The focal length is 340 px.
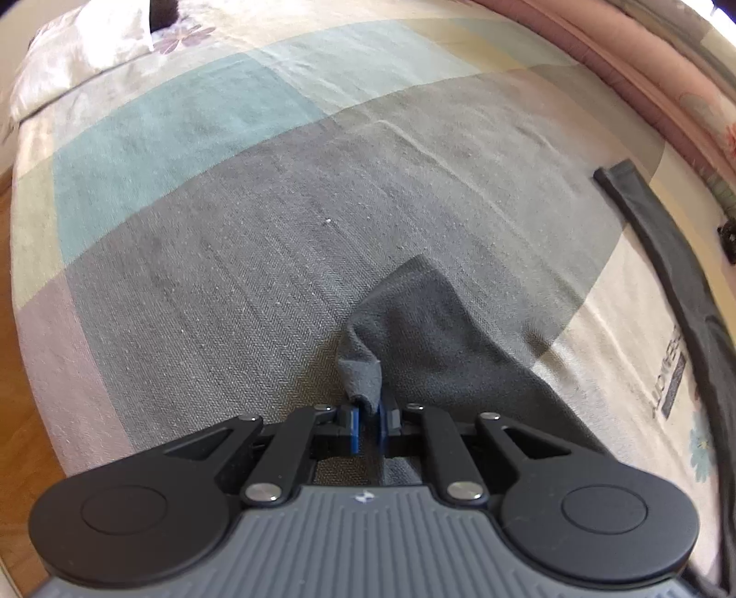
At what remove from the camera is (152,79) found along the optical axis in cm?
25.7

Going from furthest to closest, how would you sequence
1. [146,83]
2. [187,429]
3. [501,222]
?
1. [146,83]
2. [501,222]
3. [187,429]

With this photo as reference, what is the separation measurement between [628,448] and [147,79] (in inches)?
21.72

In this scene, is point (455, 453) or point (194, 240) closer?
point (455, 453)

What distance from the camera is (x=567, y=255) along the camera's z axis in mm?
218

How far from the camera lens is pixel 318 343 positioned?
0.558 feet

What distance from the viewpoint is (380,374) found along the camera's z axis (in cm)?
15.8

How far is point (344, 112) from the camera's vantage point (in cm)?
25.0

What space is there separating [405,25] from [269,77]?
10.22 inches

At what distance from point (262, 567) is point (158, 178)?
0.816ft

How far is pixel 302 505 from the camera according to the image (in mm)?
56

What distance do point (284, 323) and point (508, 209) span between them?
0.175m

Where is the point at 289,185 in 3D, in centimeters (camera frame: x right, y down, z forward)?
(-4.9, -8.1, 21.0)

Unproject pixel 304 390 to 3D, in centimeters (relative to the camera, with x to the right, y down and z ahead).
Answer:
(-2.9, 3.9, 16.0)

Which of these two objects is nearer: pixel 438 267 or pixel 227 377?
pixel 227 377

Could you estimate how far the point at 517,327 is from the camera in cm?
18.7

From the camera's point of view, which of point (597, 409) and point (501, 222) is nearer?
point (597, 409)

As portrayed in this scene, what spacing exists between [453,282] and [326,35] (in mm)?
356

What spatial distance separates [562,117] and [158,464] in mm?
468

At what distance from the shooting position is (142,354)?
155 mm

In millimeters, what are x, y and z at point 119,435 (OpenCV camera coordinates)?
(-128, 66, 137)

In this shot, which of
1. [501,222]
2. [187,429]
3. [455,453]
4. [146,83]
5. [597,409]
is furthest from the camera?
[146,83]

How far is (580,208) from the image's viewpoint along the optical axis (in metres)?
0.246
